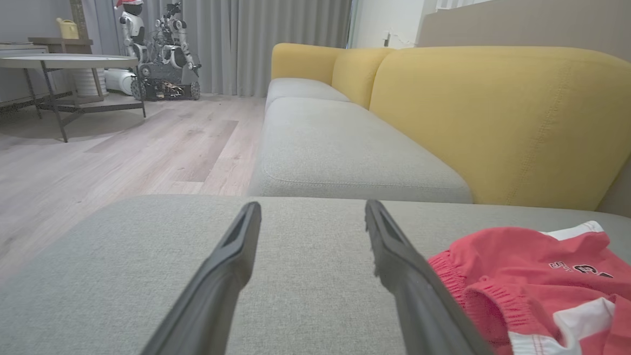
Tell me how far into the scene the point at (79, 99) sits, measured from the camera. I need it in metres.
2.413
Tell me how far into the scene the point at (222, 71) sits, measured from the camera. I need it in metres.
3.412
Tell me how far into the scene the point at (324, 194) sits, measured from the camera. I need it in metres.
0.593
Tell me how far into the scene the point at (322, 254) sits, measured from the camera. I need it in metres.
0.307
Tell me how far into the scene the point at (94, 108) sits, measured from the camera. I need it in metres.
1.875
Tell me how far into the scene the point at (341, 205) sits, measured from the camera. I need it in metres.
0.439
